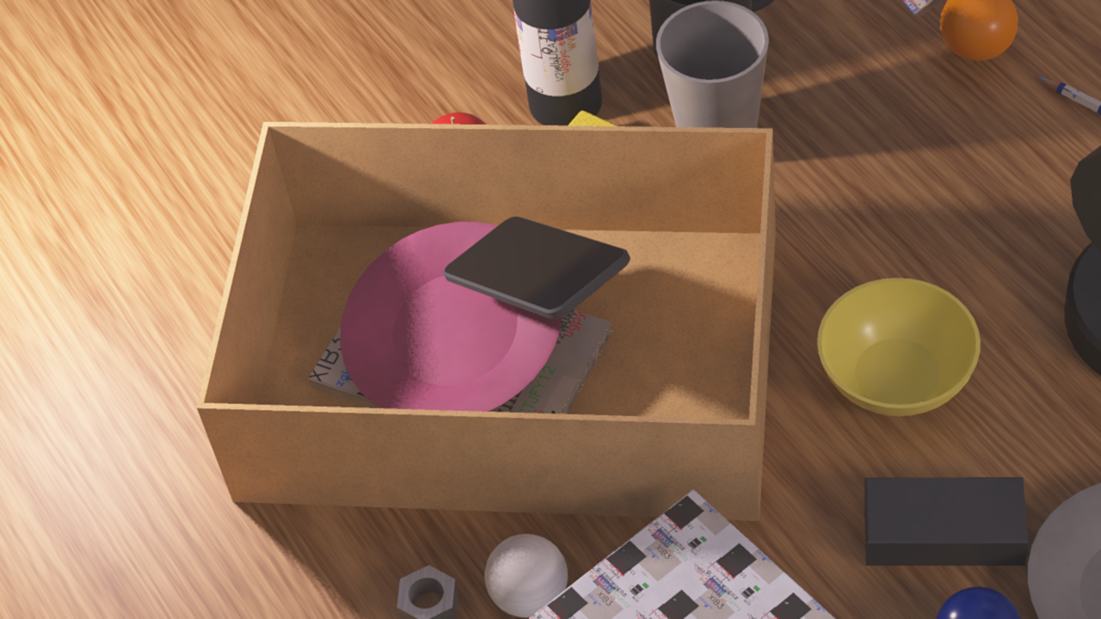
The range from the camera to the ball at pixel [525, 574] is 1.54 meters.
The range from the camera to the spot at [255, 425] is 1.57 meters.
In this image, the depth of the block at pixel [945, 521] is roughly 1.55 meters.
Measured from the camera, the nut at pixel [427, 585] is 1.59 meters away.
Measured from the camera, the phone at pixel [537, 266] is 1.63 meters away.
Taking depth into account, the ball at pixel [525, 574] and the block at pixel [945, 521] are 0.29 meters apart.
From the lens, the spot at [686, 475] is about 1.57 meters away.
